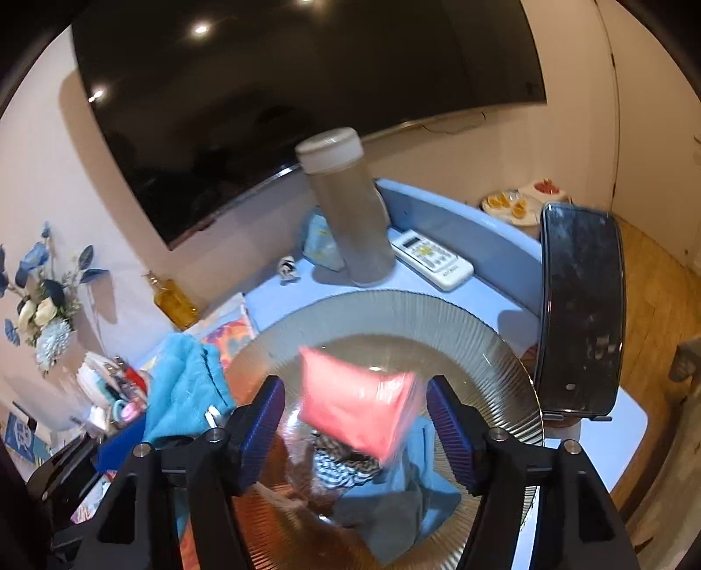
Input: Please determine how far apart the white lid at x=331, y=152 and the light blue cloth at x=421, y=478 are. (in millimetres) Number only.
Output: 304
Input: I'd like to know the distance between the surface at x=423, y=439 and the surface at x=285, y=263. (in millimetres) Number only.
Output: 333
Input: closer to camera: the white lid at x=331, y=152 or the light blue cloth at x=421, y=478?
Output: light blue cloth
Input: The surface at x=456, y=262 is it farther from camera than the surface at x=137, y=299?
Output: no
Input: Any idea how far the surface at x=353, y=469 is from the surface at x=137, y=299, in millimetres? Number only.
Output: 467
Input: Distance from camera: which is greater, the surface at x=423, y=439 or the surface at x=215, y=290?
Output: surface at x=215, y=290
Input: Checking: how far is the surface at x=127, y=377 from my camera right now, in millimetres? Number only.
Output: 164
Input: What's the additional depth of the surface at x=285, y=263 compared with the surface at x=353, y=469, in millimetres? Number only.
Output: 241
